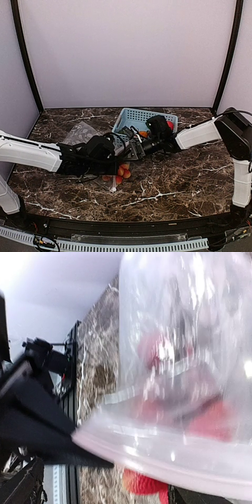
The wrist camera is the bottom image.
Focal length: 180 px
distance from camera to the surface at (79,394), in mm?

The depth is 392 millimetres.

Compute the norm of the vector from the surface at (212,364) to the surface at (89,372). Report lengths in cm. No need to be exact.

Around 27 centimetres, point to point.

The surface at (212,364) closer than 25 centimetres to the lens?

Yes

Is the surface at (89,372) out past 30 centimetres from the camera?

Yes

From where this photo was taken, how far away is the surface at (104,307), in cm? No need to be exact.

It's roughly 46 centimetres from the lens.

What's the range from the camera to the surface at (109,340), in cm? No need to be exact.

It's roughly 37 centimetres from the lens.

